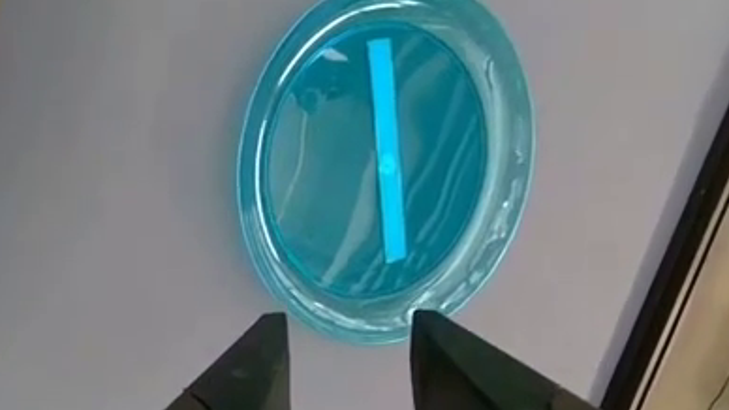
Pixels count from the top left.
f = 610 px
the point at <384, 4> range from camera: 26 centimetres
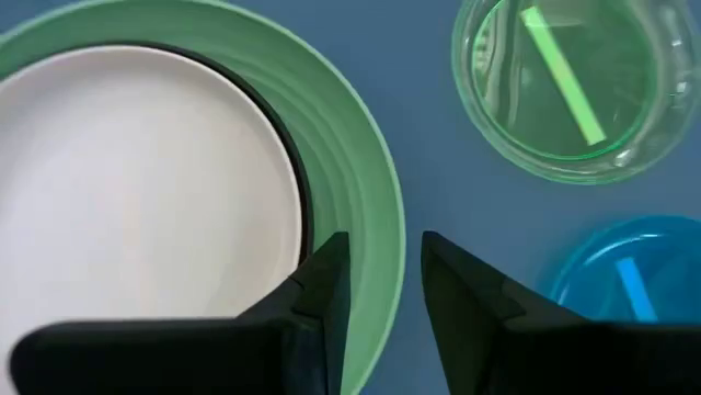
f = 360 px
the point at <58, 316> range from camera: 18 centimetres
